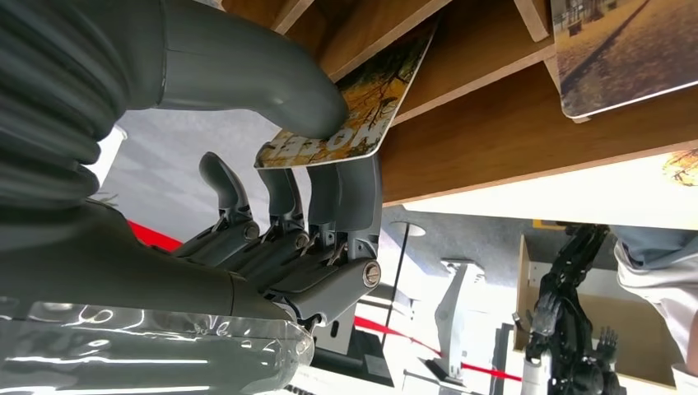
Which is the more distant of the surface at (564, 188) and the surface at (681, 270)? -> surface at (681, 270)
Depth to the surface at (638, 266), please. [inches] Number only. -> 28.5
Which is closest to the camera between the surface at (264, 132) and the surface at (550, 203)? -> surface at (550, 203)
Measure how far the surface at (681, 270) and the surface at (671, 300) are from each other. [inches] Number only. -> 2.4
